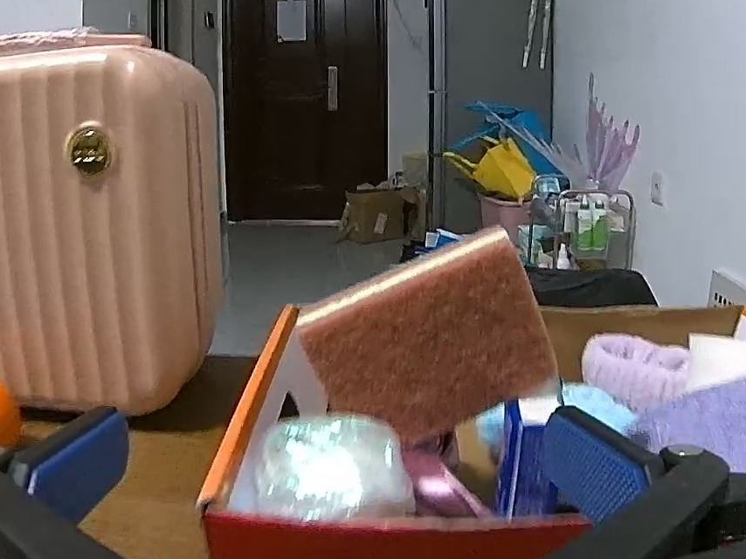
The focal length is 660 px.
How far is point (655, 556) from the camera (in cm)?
6.9
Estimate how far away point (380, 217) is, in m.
4.16
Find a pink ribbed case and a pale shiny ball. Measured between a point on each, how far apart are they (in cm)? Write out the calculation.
Pink ribbed case: at (10, 236), depth: about 36.1 cm
Pale shiny ball: at (321, 467), depth: about 22.3 cm
Gap in the image plane: about 21.0 cm
Depth gap = 36.1 - 22.3 = 13.8 cm
Distance = sqrt(gap in the image plane^2 + depth gap^2) = sqrt(21.0^2 + 13.8^2) = 25.1 cm
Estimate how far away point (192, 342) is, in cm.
41.0
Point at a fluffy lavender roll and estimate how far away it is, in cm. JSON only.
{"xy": [635, 367], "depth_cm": 35.8}
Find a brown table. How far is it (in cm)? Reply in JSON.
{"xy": [159, 480], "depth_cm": 33.8}
